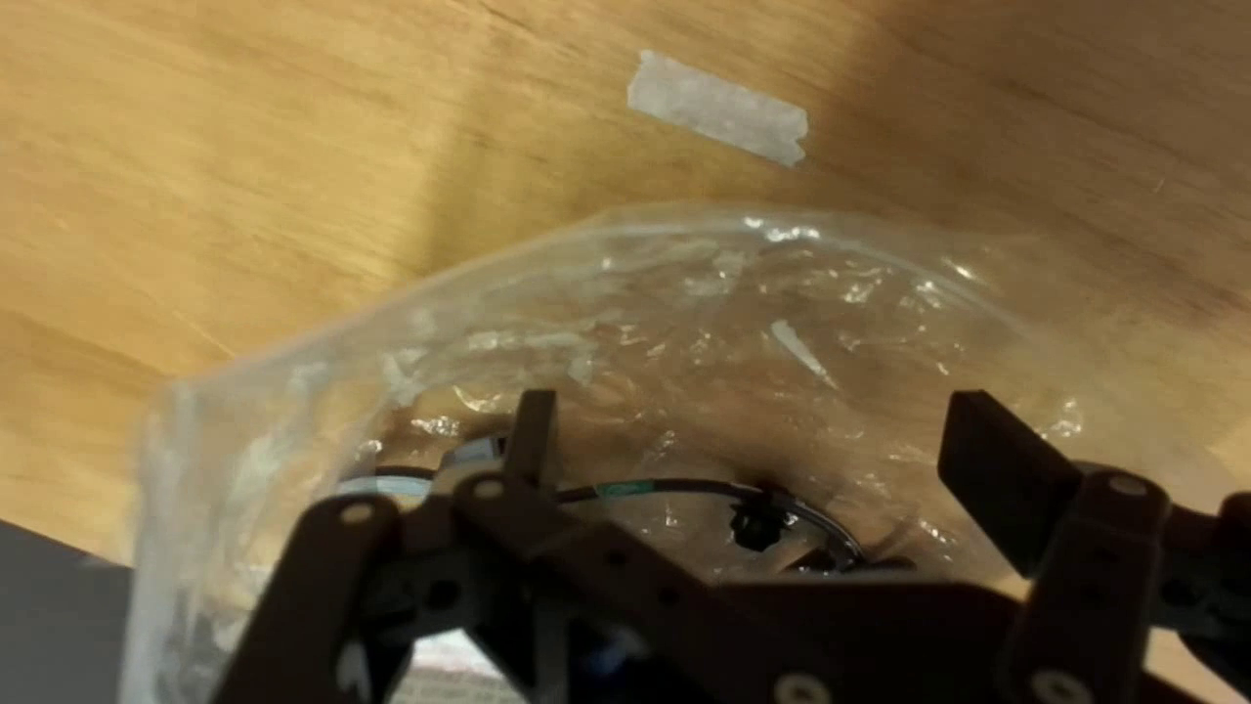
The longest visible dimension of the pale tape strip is 4 cm.
